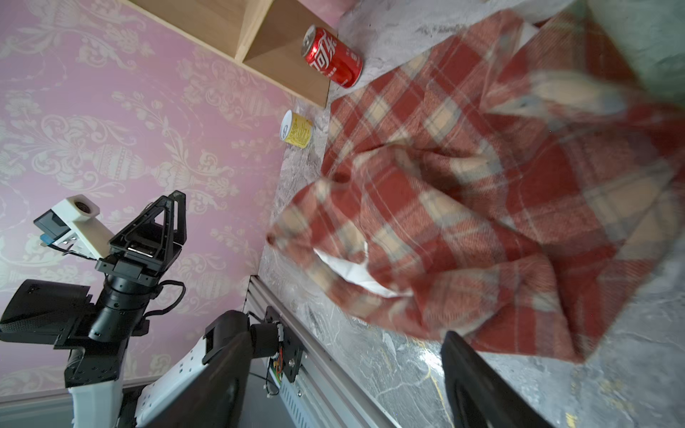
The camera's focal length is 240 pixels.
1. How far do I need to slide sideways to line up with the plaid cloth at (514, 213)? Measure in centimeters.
15.7 centimeters right
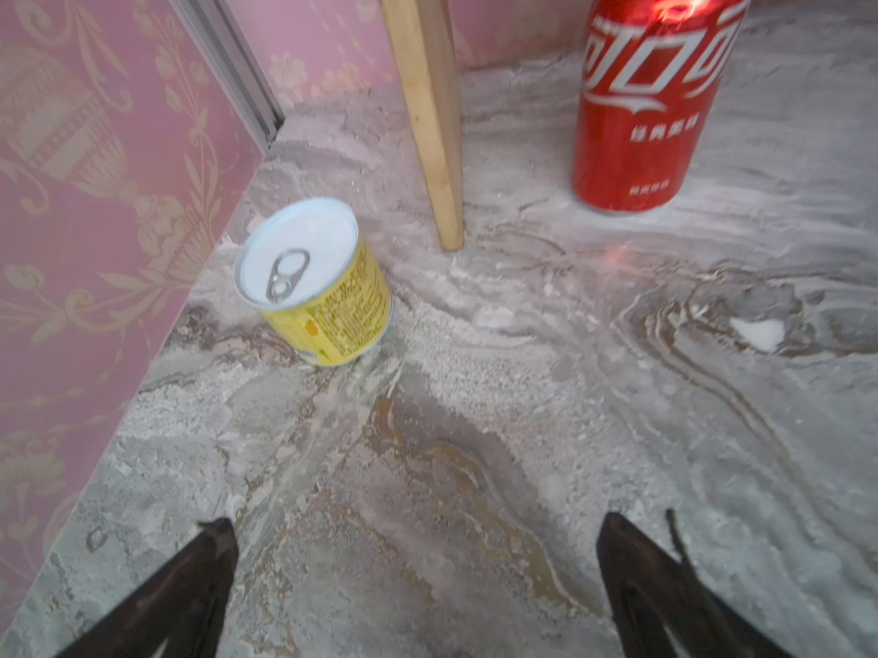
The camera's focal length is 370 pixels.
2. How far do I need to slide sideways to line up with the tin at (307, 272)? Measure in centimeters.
5.9 centimeters left
